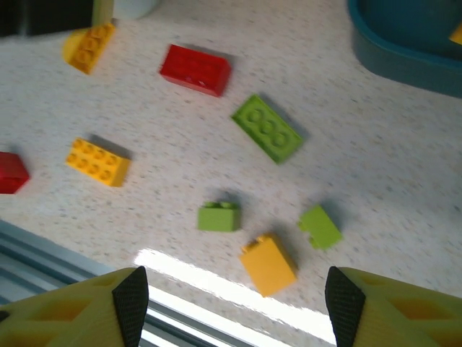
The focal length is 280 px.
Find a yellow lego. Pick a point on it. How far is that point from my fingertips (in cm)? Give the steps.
Where the fingertips would meet: at (236, 281), depth: about 9.3 cm
Yellow lego: at (268, 264), depth: about 22.2 cm
Forward = object depth - fingertip depth = 22.2 - 9.3 = 12.9 cm
Right of the fingertips: about 2.7 cm
Down from the fingertips: about 3.4 cm
Distance = sqrt(forward^2 + right^2 + down^2) = sqrt(12.9^2 + 2.7^2 + 3.4^2) = 13.6 cm
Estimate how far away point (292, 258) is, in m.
0.25
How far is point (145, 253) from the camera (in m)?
0.29
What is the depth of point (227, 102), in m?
0.28
